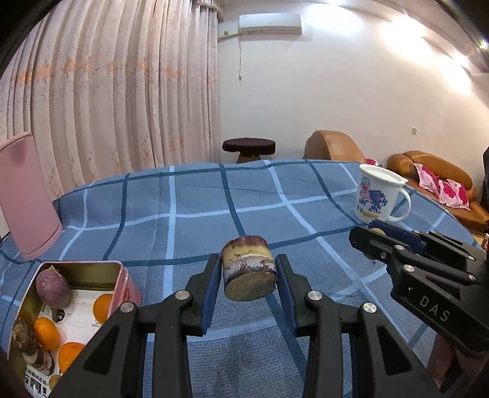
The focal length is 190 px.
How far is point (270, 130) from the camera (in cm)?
234.1
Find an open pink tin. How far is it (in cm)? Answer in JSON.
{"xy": [122, 275], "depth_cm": 13.8}
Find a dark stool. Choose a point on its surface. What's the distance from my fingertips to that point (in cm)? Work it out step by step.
Where the fingertips would meet: pixel (246, 260), depth: about 13.1 cm
Dark stool: pixel (248, 147), depth: about 194.6 cm
Ahead = object depth - fingertip depth = 194.6 - 13.1 = 181.5 cm
Right of the fingertips: about 2.2 cm
Down from the fingertips: about -71.8 cm
Total distance = sqrt(ahead^2 + right^2 + down^2) = sqrt(181.5^2 + 2.2^2 + (-71.8)^2) = 195.2 cm
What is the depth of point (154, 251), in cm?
23.3
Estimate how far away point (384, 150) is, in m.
2.004
